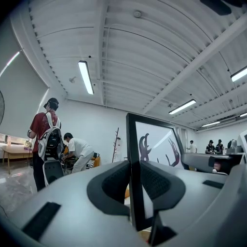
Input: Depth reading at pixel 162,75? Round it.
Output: Around 5 feet
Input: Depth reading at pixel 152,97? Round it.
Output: Around 8 feet
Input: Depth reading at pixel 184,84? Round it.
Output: Around 5 feet
